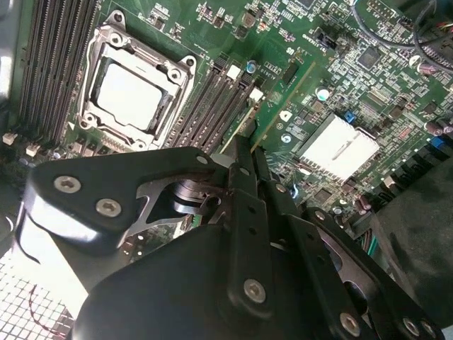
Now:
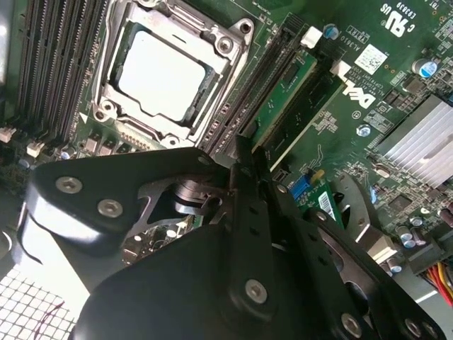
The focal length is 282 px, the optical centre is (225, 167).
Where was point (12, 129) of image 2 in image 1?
[14, 135]
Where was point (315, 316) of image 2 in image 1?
on the gripper
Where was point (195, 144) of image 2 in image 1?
[159, 147]
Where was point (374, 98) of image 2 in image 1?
[291, 114]
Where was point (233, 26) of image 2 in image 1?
[181, 61]
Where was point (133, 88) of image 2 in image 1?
[109, 105]
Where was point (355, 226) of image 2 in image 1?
hidden
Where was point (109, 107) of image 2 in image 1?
[90, 118]
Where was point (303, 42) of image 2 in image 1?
[228, 75]
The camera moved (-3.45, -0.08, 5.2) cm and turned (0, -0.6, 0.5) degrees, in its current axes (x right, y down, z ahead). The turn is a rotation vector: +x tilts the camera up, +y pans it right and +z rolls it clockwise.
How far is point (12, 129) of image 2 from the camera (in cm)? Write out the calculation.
In image 1: (14, 135)
Lens distortion: small
With the camera's turn undone = (14, 135) rotated by (0, 0.6, -0.5) degrees = (18, 137)
Parallax in y = 137 - 129 = 8 px, too small to triangulate
Estimated depth ≈ 18.7 cm
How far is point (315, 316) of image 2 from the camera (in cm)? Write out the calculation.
In image 1: it moves with the camera, so can't triangulate
Estimated depth ≈ 6.9 cm
